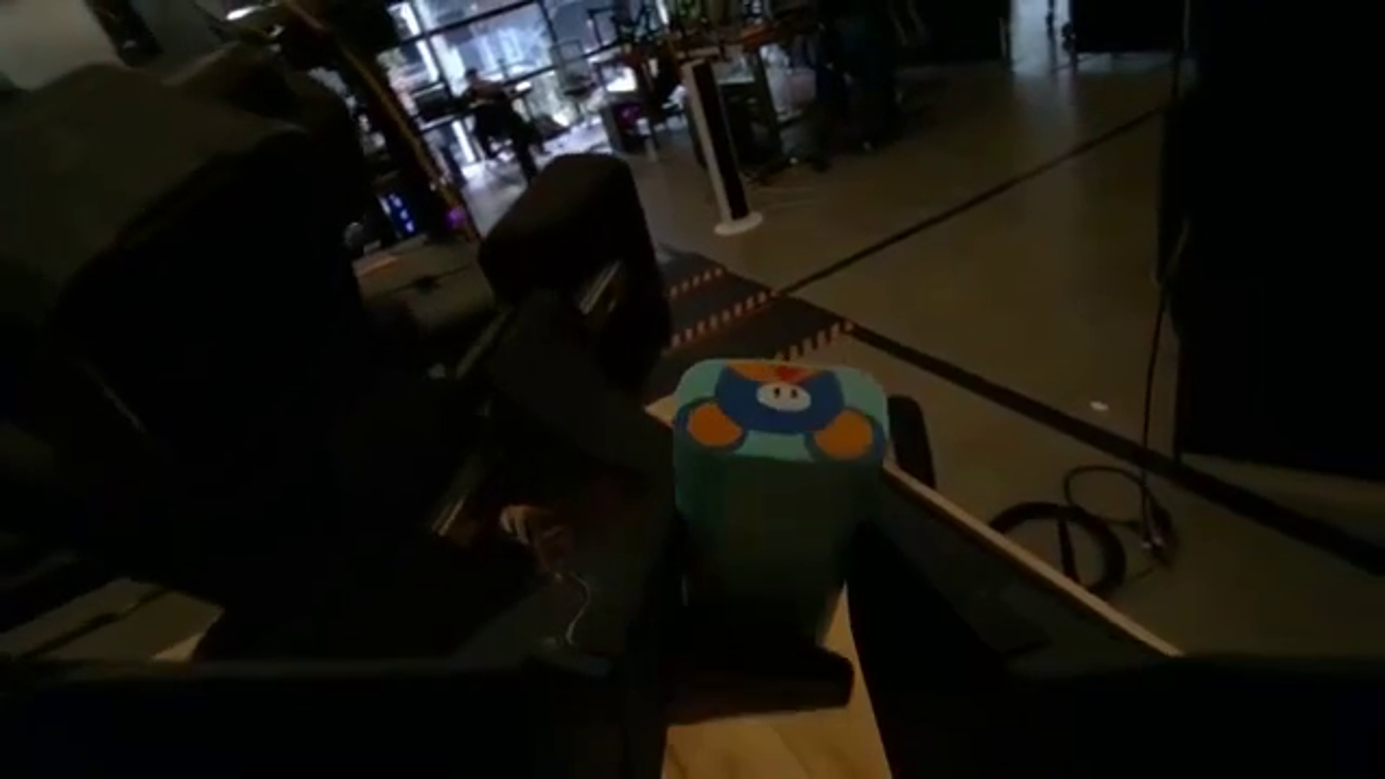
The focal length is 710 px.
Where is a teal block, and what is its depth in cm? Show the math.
Position in the image: (782, 423)
Edges: (679, 490), (877, 506)
Size in the image = √((877 - 679)² + (506 - 490)²) = 199 px
Actual size ≈ 2.4 cm
Distance from the camera = focal length × actual size / size in the image = 710 × 2.4 / 199 = 8.6 cm
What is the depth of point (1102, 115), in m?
3.946
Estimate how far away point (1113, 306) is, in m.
2.305
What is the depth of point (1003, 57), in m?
4.965
